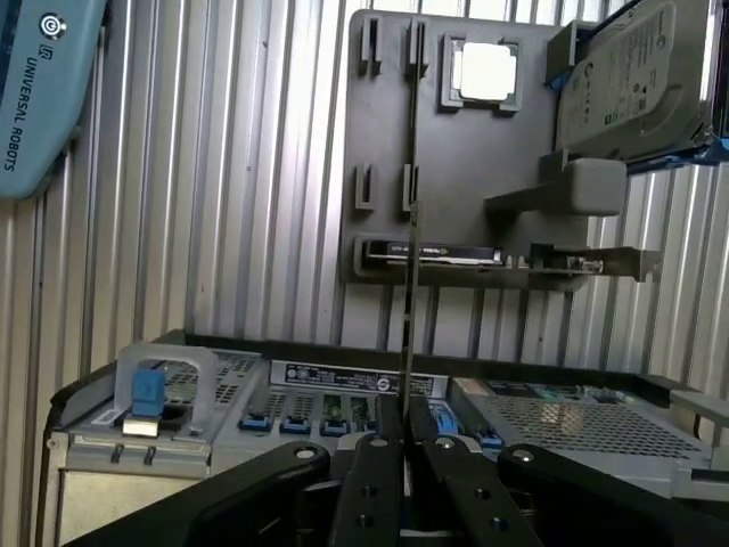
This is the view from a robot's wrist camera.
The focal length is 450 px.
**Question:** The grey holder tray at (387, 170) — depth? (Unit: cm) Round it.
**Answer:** 36cm

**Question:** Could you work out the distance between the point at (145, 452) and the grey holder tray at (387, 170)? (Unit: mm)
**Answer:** 257mm

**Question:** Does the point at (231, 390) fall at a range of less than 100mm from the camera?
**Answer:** nope

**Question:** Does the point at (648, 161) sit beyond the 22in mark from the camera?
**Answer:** nope

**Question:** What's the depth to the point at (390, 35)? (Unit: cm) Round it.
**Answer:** 35cm

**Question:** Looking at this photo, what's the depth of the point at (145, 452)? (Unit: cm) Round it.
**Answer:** 20cm

